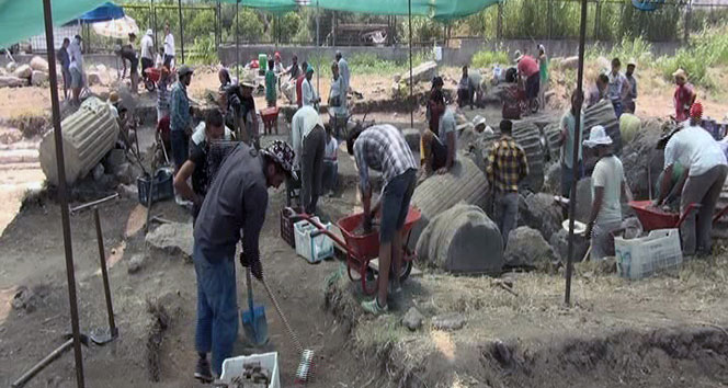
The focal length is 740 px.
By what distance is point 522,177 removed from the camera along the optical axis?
26.3 feet

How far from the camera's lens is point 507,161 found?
7871 mm

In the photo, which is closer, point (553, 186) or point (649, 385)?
point (649, 385)

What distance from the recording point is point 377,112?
1842cm

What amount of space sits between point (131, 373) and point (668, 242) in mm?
4816

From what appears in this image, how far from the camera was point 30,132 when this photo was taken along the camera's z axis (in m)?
16.6

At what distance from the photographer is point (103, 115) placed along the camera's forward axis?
1059cm

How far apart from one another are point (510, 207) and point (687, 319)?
8.70 ft

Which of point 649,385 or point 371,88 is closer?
point 649,385

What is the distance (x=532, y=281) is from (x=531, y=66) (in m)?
10.1

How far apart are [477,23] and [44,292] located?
68.2 feet

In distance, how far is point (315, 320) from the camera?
6379 millimetres

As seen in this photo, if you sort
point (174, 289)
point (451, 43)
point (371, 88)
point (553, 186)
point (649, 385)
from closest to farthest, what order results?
point (649, 385)
point (174, 289)
point (553, 186)
point (371, 88)
point (451, 43)

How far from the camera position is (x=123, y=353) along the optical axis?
18.1 feet

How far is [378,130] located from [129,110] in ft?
39.3

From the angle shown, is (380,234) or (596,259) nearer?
(380,234)

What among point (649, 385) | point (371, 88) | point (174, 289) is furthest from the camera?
point (371, 88)

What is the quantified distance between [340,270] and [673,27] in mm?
21134

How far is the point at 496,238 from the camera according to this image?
7.16 metres

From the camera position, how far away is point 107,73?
2112 centimetres

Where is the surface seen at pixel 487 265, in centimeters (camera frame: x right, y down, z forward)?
(120, 70, 722)

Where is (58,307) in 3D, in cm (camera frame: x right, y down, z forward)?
(-261, 97, 636)

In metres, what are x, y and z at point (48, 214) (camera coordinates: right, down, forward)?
(-4.15, 0.27, 9.80)
